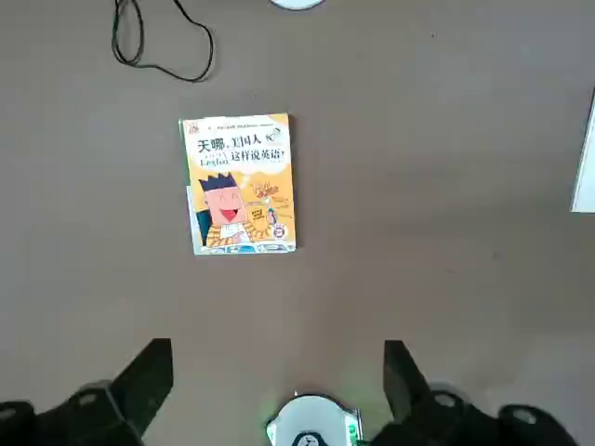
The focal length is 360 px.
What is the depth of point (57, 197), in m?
0.658
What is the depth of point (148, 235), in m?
0.672
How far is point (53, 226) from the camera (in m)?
0.672
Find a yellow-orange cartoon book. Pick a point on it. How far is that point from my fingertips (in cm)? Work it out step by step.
Where the fingertips would meet: pixel (280, 345), depth ≈ 15.6 cm
Yellow-orange cartoon book: pixel (240, 185), depth ≈ 61.8 cm
Forward = object depth − fingertip depth = 61.8 − 15.6 = 46.2 cm
Right of the fingertips ≈ -9.2 cm
Down from the fingertips ≈ -12.4 cm
Distance = √(forward² + right² + down²) = √(46.2² + (-9.2)² + (-12.4)²) = 48.7 cm
